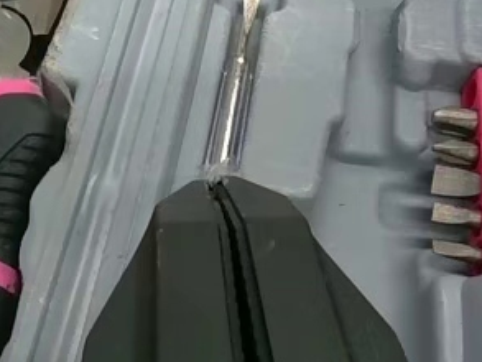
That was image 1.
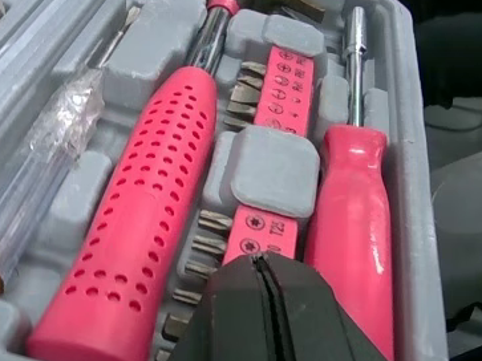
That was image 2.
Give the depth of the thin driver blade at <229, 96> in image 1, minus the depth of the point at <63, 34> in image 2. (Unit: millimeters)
-22 mm
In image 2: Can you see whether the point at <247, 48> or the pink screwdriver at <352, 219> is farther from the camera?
the point at <247, 48>
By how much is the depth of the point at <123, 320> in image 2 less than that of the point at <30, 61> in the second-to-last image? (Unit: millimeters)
41 mm
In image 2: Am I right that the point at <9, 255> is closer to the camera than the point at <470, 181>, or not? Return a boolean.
true
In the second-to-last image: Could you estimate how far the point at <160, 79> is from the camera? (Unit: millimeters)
139 mm
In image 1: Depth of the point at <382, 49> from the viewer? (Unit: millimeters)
154 mm
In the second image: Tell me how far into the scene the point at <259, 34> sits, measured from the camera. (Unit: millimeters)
190 mm
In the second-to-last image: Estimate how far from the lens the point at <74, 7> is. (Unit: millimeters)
148 mm
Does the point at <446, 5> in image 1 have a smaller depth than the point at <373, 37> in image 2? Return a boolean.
true
